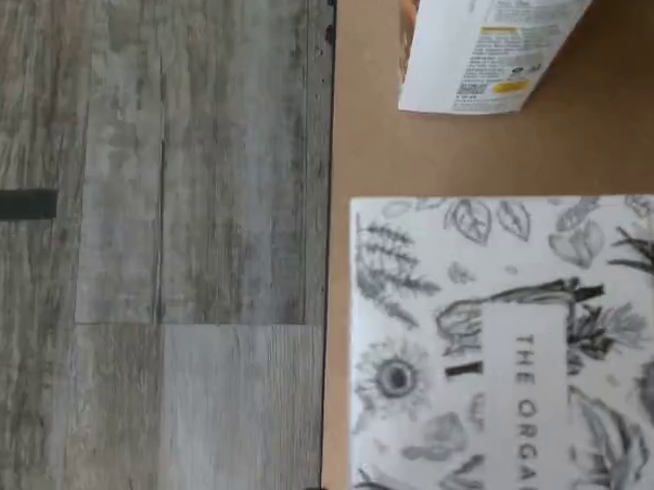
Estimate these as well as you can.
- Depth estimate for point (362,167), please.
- around 0.316 m
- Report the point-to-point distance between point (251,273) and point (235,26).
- around 0.155 m
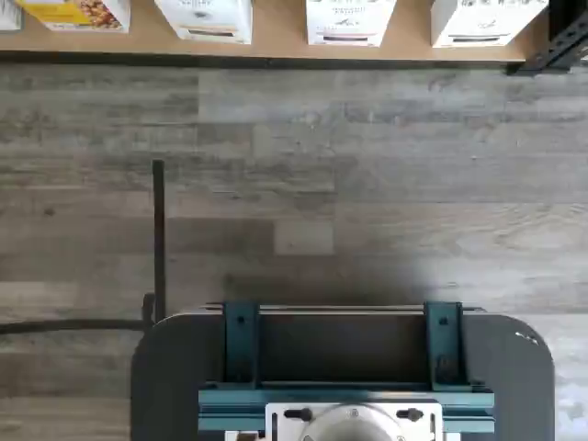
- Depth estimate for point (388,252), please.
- around 0.981 m
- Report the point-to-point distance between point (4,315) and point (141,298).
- around 0.249 m
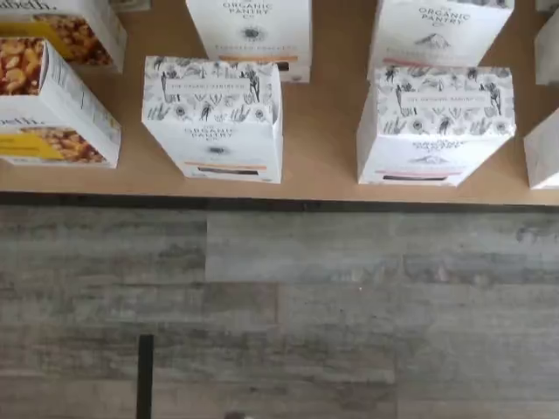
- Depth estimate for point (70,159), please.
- around 0.619 m
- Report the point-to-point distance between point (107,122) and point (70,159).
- around 0.061 m
